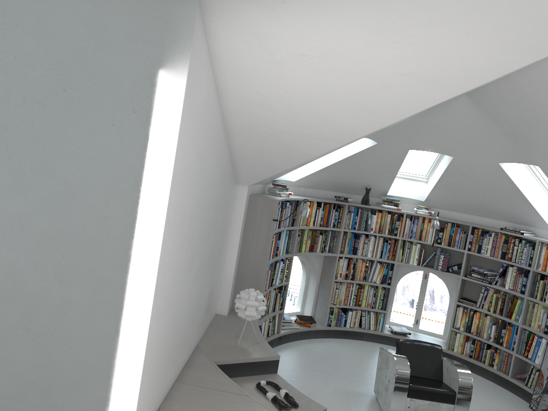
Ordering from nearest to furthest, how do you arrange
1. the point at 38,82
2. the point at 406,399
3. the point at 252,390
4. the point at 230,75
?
1. the point at 38,82
2. the point at 230,75
3. the point at 252,390
4. the point at 406,399

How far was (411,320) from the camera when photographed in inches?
1242

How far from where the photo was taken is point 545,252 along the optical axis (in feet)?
20.2

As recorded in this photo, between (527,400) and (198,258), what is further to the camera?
(527,400)

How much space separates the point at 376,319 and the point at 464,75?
5.26 metres

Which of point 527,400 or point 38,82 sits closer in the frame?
point 38,82

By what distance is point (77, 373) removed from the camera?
9.14ft

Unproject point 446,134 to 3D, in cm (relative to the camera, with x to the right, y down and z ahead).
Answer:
(212, -87, 586)

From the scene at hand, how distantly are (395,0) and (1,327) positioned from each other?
2.81 m

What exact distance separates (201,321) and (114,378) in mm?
1779

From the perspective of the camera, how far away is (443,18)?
2374 millimetres

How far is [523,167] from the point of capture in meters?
6.04

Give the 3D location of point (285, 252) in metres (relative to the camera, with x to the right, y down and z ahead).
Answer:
(0.15, 0.62, 6.37)

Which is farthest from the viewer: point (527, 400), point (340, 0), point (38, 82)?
point (527, 400)

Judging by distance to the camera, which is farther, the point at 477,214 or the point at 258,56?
the point at 477,214

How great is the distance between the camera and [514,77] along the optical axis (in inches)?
159

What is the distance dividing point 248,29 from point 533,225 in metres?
5.52

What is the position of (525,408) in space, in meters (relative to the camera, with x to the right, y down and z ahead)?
(3.10, 2.50, 5.96)

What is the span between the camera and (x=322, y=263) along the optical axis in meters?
7.37

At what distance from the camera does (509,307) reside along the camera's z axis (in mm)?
6554

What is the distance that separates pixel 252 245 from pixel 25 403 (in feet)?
10.1

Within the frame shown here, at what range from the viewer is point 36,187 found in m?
2.71

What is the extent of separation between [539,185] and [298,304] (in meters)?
12.4
